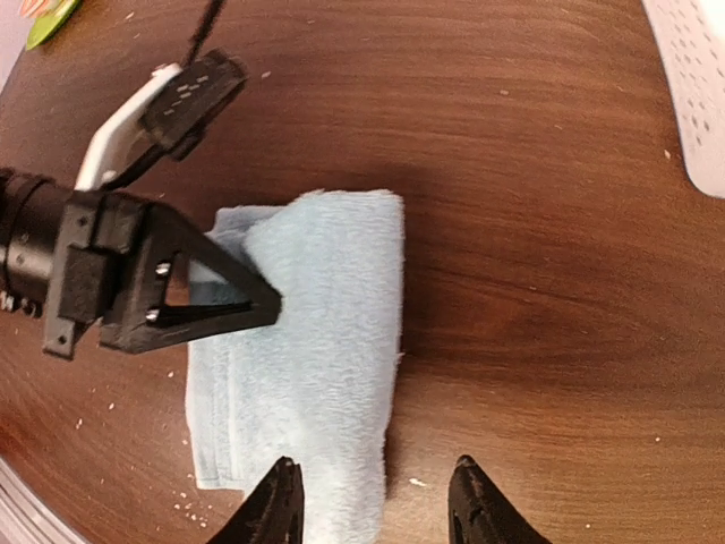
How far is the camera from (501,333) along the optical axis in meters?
0.182

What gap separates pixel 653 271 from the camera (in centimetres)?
16.7

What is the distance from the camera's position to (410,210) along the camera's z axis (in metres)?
0.202

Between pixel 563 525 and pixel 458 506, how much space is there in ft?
0.450

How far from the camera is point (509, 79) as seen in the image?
201mm

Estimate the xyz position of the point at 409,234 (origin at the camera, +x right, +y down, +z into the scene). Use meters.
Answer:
(0.022, -0.019, 0.200)

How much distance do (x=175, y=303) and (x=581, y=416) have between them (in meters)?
0.246

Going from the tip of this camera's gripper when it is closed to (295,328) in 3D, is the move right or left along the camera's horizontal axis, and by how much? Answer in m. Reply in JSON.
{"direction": "left", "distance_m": 0.035}

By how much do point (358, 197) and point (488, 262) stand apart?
76mm

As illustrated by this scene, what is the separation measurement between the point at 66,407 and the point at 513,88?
413 mm

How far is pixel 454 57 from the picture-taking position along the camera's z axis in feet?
0.690

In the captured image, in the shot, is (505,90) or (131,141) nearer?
(131,141)

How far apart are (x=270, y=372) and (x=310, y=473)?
54 mm

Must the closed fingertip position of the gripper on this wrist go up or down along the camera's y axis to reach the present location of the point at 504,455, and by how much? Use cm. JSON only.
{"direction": "down", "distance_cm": 4.0}

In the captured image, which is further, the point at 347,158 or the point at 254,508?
the point at 347,158

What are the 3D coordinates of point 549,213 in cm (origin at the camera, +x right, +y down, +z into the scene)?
(9.5, -2.9, 18.5)

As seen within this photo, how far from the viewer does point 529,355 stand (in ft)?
0.583

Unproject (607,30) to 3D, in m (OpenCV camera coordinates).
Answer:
(0.163, -0.163, 0.190)

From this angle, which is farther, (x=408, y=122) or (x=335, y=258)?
(x=408, y=122)

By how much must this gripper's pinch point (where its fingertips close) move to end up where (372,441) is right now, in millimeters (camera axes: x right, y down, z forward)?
(0, 20, 63)

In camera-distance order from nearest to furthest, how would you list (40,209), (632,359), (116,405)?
(40,209) < (632,359) < (116,405)

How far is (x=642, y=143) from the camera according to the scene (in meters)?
0.177

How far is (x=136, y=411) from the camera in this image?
8.82 inches

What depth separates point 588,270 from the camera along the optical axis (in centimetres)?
17.6

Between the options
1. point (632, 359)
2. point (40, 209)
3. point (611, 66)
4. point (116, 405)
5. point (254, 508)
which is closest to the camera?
point (254, 508)

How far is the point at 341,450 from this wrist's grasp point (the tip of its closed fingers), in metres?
0.065

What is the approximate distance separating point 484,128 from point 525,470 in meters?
0.186
